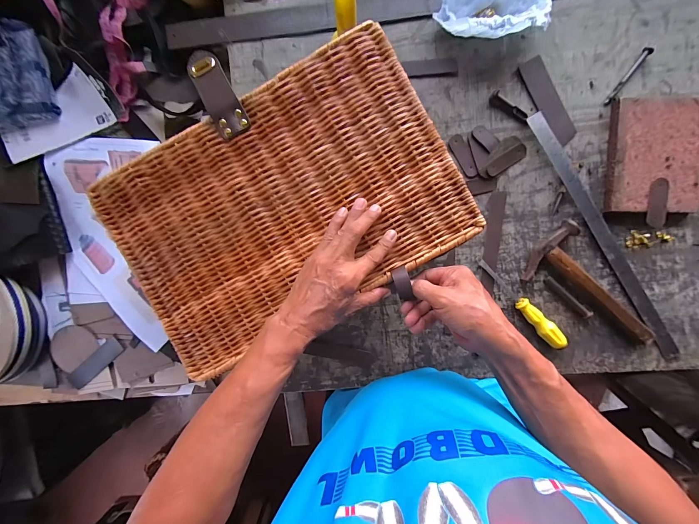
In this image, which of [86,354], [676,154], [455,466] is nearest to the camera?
[455,466]

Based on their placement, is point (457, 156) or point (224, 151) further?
point (457, 156)

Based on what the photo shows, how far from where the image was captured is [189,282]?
37.4 cm

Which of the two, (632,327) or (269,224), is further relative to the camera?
(632,327)

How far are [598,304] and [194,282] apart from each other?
63.9cm

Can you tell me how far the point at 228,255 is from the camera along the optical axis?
37.3cm

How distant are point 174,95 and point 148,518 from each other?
0.661 meters

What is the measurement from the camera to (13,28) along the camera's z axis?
21.68 inches

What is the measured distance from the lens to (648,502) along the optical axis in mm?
246

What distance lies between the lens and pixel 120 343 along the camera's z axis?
0.606m

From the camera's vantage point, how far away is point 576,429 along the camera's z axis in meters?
0.269

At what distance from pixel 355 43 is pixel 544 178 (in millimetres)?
388

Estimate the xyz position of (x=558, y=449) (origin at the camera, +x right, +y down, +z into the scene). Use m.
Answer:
(0.198, 0.178, 0.279)

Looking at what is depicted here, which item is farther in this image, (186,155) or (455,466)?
(186,155)

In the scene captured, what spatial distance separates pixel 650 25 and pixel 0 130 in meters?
1.177

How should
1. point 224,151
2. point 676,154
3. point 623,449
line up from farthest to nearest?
1. point 676,154
2. point 224,151
3. point 623,449

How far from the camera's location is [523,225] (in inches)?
20.47

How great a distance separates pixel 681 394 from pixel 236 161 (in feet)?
5.808

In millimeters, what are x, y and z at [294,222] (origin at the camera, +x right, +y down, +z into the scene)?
(-69, -49, 368)

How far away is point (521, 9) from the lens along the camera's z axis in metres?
0.489

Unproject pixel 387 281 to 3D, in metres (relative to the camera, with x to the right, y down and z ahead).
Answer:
(0.046, 0.024, 0.363)

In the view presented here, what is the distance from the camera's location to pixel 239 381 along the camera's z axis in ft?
0.956

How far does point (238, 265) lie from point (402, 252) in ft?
0.678
